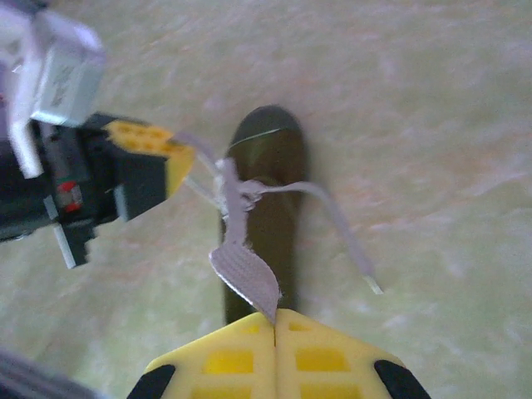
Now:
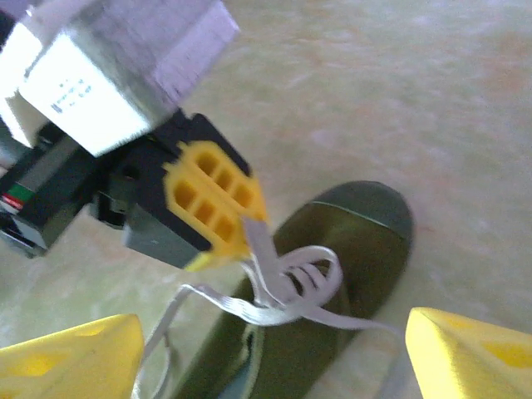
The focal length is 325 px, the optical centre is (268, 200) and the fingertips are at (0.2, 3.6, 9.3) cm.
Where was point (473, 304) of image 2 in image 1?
[357, 139]
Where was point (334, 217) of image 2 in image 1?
[246, 148]
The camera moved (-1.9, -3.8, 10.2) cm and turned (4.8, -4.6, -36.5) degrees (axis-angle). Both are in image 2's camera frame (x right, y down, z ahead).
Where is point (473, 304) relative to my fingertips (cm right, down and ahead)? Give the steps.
Match in image 1: (357, 139)
Lens distortion: small
Corrected for the turn = (357, 139) rotated by (-4.8, 4.6, 36.5) degrees = (395, 238)
Parallax in x = 395 - 473 = -78 px
Pixels from centre = 395 - 268 = 127 px
Depth = (focal length * move right - pixels from centre * move ahead) / parallax = (325 * (-1.9) - 127 * 10.2) / (-78) = (-617.5 - 1295.4) / (-78) = -1912.9 / (-78) = 24.5 cm
Right of the camera ≈ 15.6 cm
Down from the camera ≈ 8.0 cm
From the fingertips = (right, down, depth) - fingertips = (15.6, 8.0, 24.5) - (0.2, 3.6, 9.3) = (15.4, 4.4, 15.2) cm
Between the fingers? no
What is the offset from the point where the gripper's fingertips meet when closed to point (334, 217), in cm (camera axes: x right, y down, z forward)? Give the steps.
Match in image 1: (246, 148)
Lens distortion: small
Corrected for the turn = (246, 148) rotated by (-4.8, 4.6, 36.5) degrees = (297, 179)
Parallax in y = 179 - 217 = -38 px
Pixels from centre = 179 - 200 = -21 px
Depth = (focal length * move down - pixels from centre * move ahead) / parallax = (325 * (-3.8) - (-21) * 10.2) / (-38) = (-1235 - (-214.2)) / (-38) = -1020.8 / (-38) = 26.9 cm
Right of the camera = (x - centre x) * depth / focal length = (334 - 268) * 26.9 / 325 = 5.5 cm
Down from the camera = (y - centre y) * depth / focal length = (217 - 200) * 26.9 / 325 = 1.4 cm
From the fingertips = (right, down, depth) - fingertips = (5.5, 1.4, 26.9) - (0.2, 3.6, 9.3) = (5.3, -2.2, 17.6) cm
Between the fingers? no
